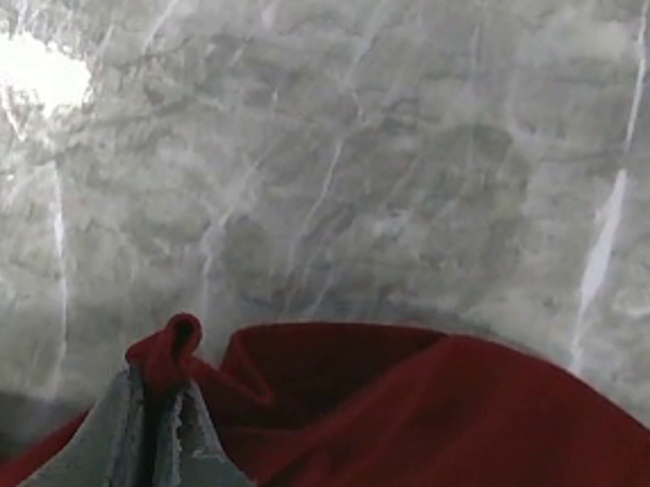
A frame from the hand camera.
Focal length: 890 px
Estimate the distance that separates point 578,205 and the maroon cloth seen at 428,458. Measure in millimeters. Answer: approx 69 mm
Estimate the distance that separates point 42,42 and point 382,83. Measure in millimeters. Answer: approx 75 mm
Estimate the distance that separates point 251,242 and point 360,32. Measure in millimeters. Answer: approx 52 mm
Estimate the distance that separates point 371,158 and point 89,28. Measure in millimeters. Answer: approx 68 mm
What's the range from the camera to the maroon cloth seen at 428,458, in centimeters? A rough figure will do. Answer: The camera is 22 cm from the maroon cloth seen at 428,458.
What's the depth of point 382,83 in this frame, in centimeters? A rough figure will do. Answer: Approximately 20 cm.
